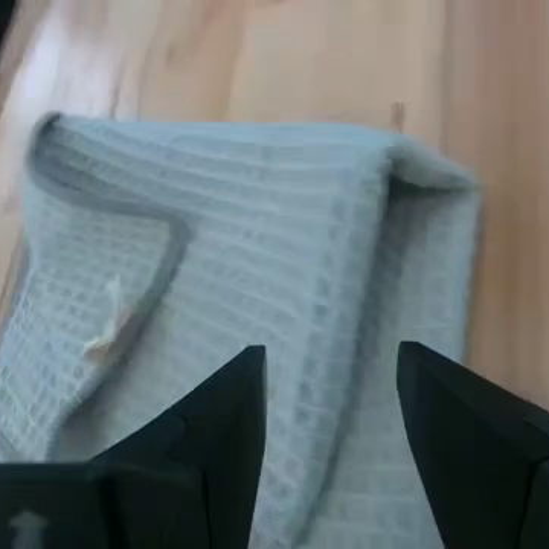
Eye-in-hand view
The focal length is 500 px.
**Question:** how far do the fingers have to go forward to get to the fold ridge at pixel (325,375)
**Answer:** The fold ridge at pixel (325,375): 1.1 in.

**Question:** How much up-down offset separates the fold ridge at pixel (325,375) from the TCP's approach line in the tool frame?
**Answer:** Moving 0.8 in down aligns it.

